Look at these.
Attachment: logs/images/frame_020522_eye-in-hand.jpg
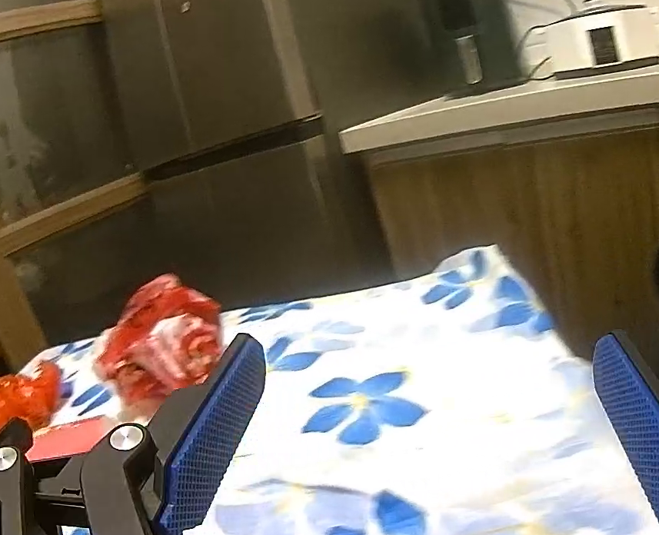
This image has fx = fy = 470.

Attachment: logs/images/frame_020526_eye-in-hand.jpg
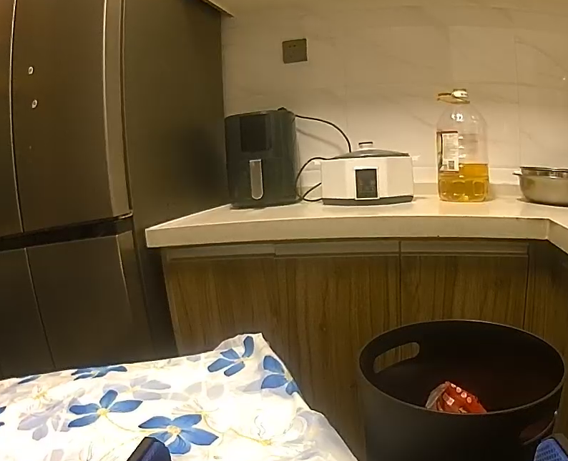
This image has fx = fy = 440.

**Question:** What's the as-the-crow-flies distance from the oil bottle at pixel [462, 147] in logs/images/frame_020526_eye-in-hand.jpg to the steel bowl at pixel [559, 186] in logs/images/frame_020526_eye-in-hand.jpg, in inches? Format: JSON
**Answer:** {"answer_in": 12.4}

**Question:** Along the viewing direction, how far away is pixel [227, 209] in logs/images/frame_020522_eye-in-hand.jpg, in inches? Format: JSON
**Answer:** {"answer_in": 45.9}

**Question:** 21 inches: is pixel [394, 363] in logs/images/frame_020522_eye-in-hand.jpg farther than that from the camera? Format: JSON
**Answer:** {"answer": false}

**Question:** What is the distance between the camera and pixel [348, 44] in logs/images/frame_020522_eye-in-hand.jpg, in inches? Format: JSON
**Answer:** {"answer_in": 40.5}

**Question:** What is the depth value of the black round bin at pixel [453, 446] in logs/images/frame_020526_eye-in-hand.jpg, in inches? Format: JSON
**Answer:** {"answer_in": 12.8}

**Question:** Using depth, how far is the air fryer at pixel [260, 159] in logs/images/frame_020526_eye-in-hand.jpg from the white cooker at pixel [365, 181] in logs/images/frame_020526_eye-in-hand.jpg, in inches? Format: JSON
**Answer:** {"answer_in": 13.3}

